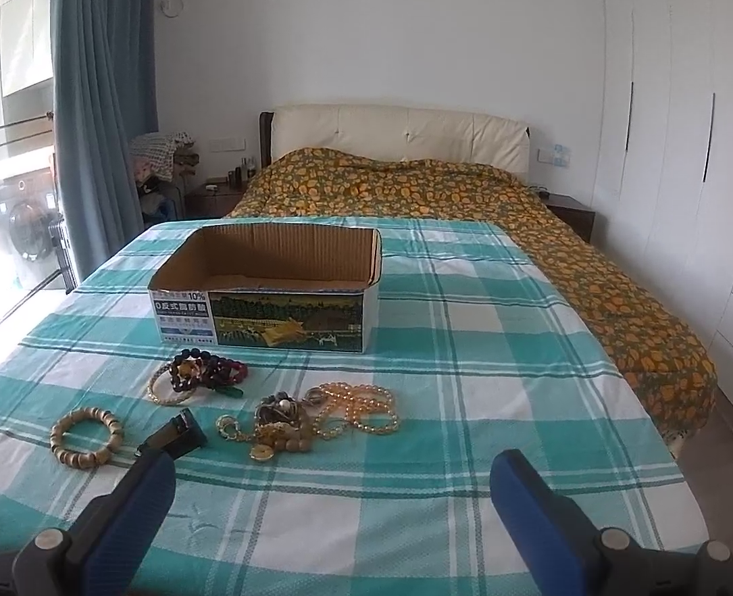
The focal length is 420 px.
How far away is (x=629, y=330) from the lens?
1.11 metres

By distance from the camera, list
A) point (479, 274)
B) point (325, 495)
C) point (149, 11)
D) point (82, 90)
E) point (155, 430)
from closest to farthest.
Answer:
point (325, 495) → point (155, 430) → point (479, 274) → point (82, 90) → point (149, 11)

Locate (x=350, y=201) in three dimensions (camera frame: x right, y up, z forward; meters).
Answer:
(-0.081, 0.516, 2.169)

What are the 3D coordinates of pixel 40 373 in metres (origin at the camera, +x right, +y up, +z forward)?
(-0.434, -0.093, 0.424)

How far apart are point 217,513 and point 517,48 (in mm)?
2997

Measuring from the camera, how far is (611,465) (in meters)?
0.34

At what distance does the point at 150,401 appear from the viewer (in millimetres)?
401

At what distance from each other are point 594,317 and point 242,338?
1.11m

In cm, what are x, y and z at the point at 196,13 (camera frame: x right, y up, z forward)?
(-108.8, 197.3, 216.7)

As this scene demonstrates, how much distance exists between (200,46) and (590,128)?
277.4 cm

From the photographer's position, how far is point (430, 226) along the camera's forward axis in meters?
0.96

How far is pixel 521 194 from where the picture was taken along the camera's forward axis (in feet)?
7.61

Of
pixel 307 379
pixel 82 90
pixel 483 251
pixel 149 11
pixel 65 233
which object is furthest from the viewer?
pixel 149 11

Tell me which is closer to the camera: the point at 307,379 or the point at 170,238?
the point at 307,379

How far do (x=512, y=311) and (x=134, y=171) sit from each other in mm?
2282

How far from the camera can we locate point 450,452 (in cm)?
36.4

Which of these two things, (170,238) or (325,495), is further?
(170,238)

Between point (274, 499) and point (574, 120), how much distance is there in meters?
3.08

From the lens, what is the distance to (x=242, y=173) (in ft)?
8.83

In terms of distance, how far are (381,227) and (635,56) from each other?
2.46 metres

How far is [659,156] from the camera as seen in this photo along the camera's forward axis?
190.2 cm

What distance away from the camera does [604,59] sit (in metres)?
2.28

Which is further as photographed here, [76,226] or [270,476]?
[76,226]
